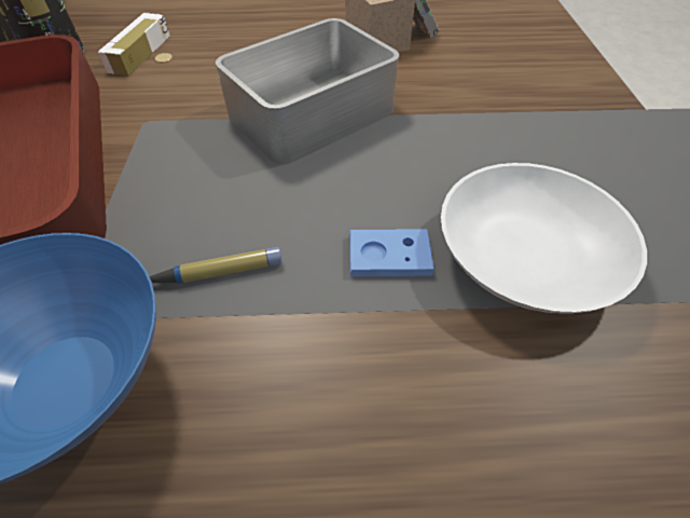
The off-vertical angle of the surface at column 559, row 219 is 61 degrees.
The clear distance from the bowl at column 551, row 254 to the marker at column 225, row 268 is 12.7 centimetres.
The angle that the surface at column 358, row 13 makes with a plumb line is 0 degrees.
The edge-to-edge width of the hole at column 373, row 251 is 2.1 centimetres.
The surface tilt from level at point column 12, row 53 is 90 degrees.
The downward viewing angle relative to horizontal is 52 degrees.
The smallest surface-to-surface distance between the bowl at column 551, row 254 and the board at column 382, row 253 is 1.7 centimetres.
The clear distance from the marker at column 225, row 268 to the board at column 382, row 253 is 5.4 centimetres.
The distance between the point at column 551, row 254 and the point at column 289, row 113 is 25.4 centimetres.
